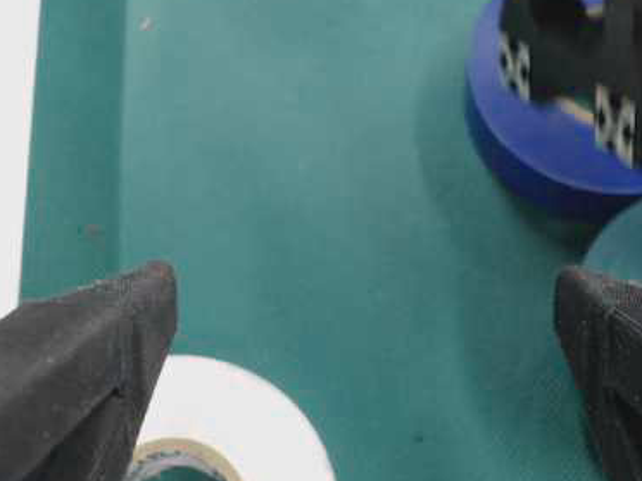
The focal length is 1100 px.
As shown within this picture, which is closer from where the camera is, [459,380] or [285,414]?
[285,414]

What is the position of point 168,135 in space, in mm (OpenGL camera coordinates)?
(-42, 29, -300)

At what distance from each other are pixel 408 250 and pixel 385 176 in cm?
2.2

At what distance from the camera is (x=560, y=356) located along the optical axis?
0.273 metres

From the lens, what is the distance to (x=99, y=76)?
0.308 metres

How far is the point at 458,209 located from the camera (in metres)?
0.290

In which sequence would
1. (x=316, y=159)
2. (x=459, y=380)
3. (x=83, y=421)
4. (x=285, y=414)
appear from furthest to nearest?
(x=316, y=159), (x=459, y=380), (x=285, y=414), (x=83, y=421)

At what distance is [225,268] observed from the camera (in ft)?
0.933

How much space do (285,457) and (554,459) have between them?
0.218ft

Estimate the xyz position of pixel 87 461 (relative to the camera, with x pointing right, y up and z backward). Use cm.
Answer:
(-2.9, -2.8, -13.8)

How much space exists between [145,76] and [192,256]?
2.23 inches

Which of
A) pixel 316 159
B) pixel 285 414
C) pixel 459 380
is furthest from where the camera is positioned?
pixel 316 159

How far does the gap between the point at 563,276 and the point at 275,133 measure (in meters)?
0.150

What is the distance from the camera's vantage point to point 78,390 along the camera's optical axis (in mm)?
128

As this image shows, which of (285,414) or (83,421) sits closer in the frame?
(83,421)

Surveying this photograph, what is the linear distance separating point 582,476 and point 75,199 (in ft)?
0.485

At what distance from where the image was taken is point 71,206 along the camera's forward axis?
292mm

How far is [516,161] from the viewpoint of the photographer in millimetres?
278

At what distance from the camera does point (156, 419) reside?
0.823 ft

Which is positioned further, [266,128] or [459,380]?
[266,128]

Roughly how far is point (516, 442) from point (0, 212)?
0.432 ft

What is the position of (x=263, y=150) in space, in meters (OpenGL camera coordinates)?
(-0.016, 0.024, -0.298)

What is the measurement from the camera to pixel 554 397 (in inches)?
10.58
